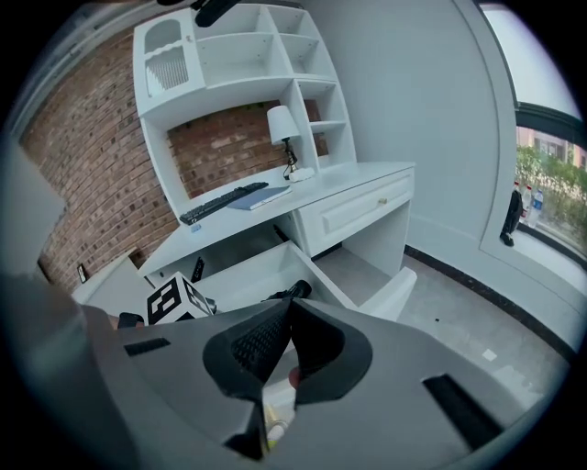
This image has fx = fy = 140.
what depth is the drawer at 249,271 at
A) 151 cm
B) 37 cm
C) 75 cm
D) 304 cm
B
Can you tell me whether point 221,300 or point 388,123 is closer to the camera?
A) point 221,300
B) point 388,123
A
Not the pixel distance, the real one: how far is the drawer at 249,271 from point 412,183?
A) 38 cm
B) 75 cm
B
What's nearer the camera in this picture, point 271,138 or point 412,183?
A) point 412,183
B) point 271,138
A
